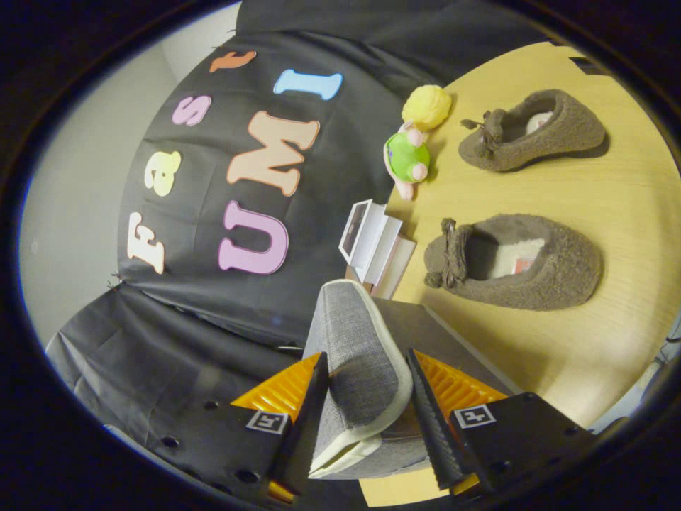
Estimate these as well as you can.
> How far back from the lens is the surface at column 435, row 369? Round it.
4 inches
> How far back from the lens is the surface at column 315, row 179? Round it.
35 inches
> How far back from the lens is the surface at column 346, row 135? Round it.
32 inches
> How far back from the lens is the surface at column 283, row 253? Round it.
39 inches
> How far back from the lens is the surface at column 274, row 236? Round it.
38 inches
